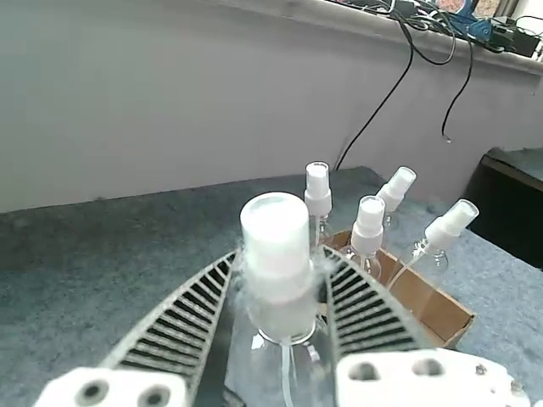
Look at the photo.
please estimate depth for the cardboard box at pixel (424, 302)
370 millimeters
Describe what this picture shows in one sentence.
A clear bottle with a white cap is between ridged gripper fingers, with similar bottles in a small cardboard box behind it on a grey surface.
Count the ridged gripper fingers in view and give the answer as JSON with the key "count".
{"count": 2}
Please give distance of the cardboard box at pixel (424, 302) from the pale wall at pixel (169, 94).
363 millimeters
Distance of the pale wall at pixel (169, 94) from the lens?
461 millimeters
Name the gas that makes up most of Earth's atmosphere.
Nitrogen makes up most of Earth's atmosphere.
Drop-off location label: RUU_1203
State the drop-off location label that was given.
The drop-off location label is RUU_1203.
